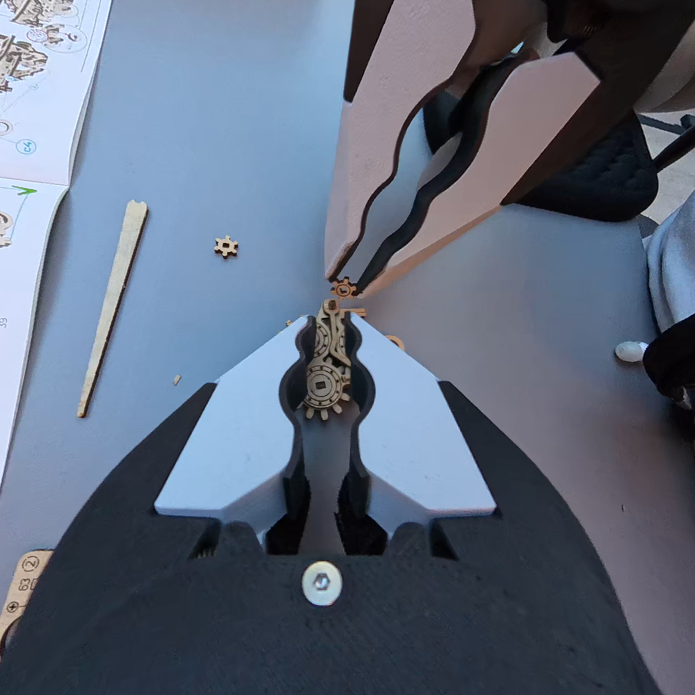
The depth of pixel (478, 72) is 13.0 cm.
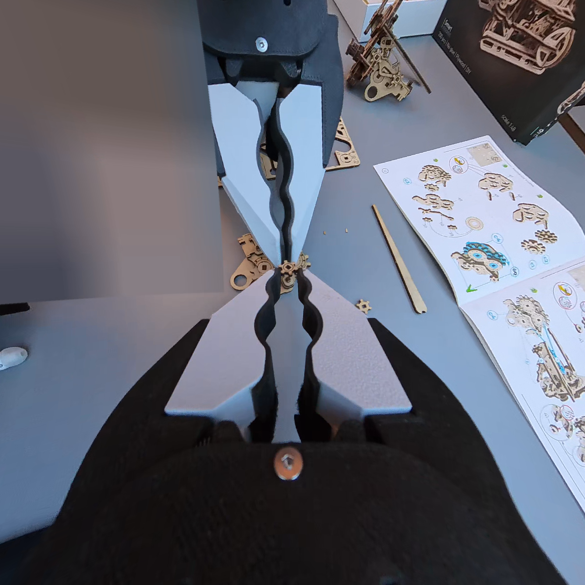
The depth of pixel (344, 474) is 4.8 cm.
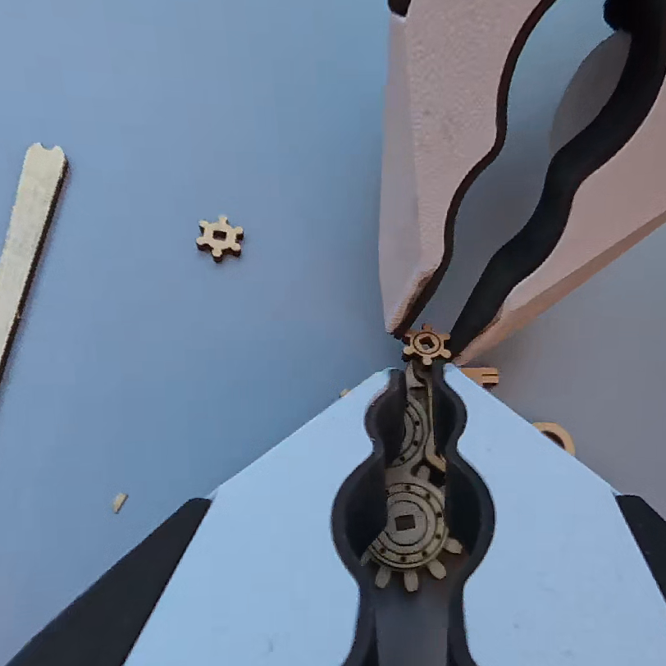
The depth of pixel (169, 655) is 7.1 cm.
